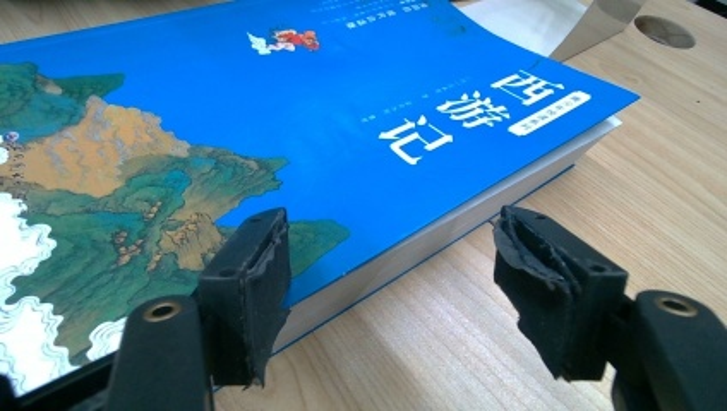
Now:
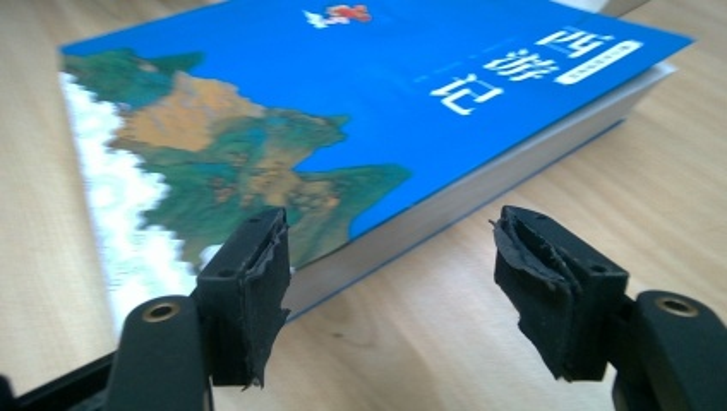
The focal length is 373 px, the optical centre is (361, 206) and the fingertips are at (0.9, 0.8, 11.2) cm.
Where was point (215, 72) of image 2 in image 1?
[134, 99]
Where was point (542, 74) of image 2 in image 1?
[494, 121]
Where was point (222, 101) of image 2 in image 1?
[139, 135]
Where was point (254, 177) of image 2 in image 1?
[167, 232]
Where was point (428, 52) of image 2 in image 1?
[378, 89]
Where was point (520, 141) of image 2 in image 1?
[473, 196]
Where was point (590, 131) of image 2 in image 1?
[541, 179]
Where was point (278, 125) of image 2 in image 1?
[204, 167]
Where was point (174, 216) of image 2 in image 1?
[58, 283]
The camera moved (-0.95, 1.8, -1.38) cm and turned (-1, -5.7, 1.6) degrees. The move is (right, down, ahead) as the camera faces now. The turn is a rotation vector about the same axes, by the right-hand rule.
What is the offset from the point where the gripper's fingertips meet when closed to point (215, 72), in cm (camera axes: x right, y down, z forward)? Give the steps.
Match in image 1: (134, 99)
Lens distortion: small
Corrected for the turn = (134, 99) rotated by (1, 5.7, -1.6) degrees = (178, 103)
Disparity in x = 178 - 215 = -37 px
Pixels from centre = 178 - 361 = -183 px
Depth = (focal length * move right - pixels from centre * move ahead) / disparity = (373 * (-0.95) - (-183) * (-1.38)) / (-37) = (-354.35 - 252.54) / (-37) = -606.89 / (-37) = 16.4 cm
Right of the camera = (x - centre x) * depth / focal length = (215 - 361) * 16.4 / 373 = -6.4 cm
Down from the camera = (y - centre y) * depth / focal length = (72 - 206) * 16.4 / 373 = -5.9 cm
Offset = (right, down, depth) - fingertips = (-6.4, -5.9, 16.4) - (0.9, 0.8, 11.2) = (-7.3, -6.7, 5.2) cm
Is that point where the fingertips would close? no
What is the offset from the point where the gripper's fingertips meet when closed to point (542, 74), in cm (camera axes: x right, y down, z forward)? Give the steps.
Match in image 1: (494, 121)
Lens distortion: small
Corrected for the turn = (494, 121) rotated by (1, 5.7, -1.6) degrees = (536, 106)
Disparity in y = 106 - 74 = 32 px
Pixels from centre = 106 - 206 = -100 px
Depth = (focal length * move down - pixels from centre * move ahead) / disparity = (373 * 1.8 - (-100) * (-1.38)) / 32 = (671.4 - 138) / 32 = 533.4 / 32 = 16.7 cm
Right of the camera = (x - centre x) * depth / focal length = (542 - 361) * 16.7 / 373 = 8.1 cm
Down from the camera = (y - centre y) * depth / focal length = (74 - 206) * 16.7 / 373 = -5.9 cm
Offset = (right, down, depth) - fingertips = (8.1, -5.9, 16.7) - (0.9, 0.8, 11.2) = (7.2, -6.7, 5.5) cm
Is that point where the fingertips would close? no
